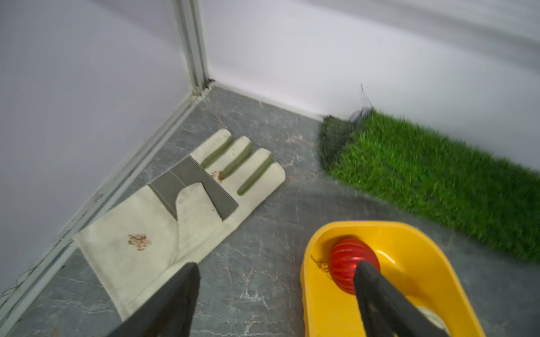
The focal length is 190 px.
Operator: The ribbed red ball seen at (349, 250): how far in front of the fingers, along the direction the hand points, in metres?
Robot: Approx. 0.087 m.
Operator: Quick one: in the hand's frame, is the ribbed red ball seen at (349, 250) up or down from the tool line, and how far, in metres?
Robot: You'd move 0.088 m down.
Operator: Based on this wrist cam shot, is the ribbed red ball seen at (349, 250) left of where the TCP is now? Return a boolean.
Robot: False
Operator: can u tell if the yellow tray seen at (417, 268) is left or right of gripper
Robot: Confirmed: right.
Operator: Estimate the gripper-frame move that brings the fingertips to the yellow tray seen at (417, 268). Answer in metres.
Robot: Shift 0.181 m right, 0.127 m down and 0.095 m forward.
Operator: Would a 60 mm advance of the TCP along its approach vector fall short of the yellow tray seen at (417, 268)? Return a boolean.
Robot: True
